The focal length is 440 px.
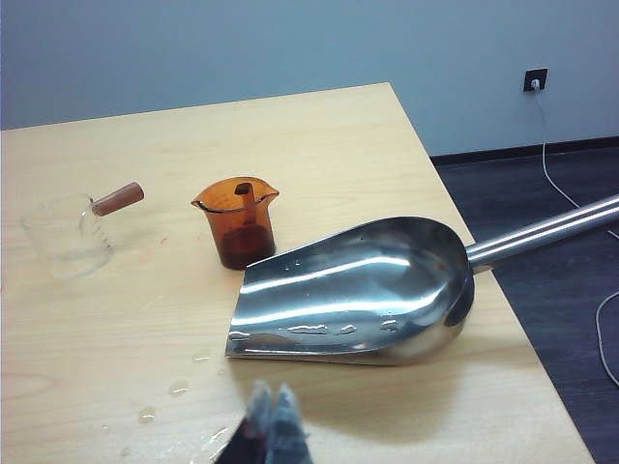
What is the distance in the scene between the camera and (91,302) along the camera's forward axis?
0.363m

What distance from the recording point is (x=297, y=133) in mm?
616

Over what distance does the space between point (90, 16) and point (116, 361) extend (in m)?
1.654

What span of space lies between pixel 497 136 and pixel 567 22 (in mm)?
507

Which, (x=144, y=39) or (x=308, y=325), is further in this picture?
(x=144, y=39)

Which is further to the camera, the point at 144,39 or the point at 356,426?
the point at 144,39

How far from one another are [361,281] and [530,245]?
0.110m

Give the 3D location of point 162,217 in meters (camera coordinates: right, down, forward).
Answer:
(-0.162, -0.013, 0.465)

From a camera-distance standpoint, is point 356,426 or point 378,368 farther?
point 378,368

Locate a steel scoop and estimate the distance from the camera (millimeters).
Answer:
(358, 290), 304 millimeters

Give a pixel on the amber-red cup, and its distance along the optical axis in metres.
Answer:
(238, 220), 0.350 metres

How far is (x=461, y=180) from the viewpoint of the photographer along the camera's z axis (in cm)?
197.0

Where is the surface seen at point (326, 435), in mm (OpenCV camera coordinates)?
(6, 114, 246)

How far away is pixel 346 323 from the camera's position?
28.9cm

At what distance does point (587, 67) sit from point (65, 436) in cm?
221.3

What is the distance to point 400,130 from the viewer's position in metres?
0.585

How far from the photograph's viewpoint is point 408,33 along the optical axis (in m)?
1.717

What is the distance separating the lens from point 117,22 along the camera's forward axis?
1.582 meters

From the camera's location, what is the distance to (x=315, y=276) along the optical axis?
0.317 metres
